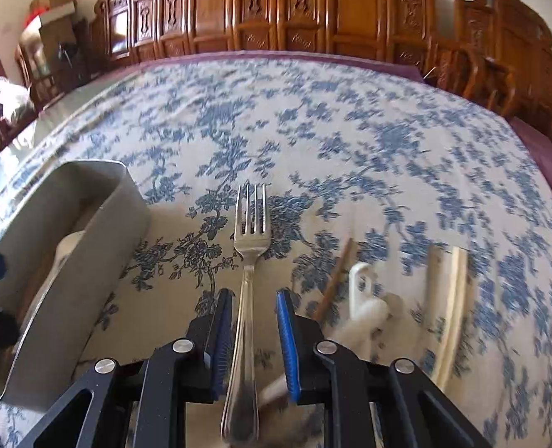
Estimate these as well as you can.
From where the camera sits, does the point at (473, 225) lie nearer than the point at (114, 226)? nope
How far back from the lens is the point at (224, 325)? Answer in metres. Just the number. 0.093
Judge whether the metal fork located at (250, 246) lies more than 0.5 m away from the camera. nope
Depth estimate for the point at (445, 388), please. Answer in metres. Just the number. 0.109
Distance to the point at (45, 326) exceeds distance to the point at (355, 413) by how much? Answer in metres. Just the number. 0.046
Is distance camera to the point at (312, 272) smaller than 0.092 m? nope
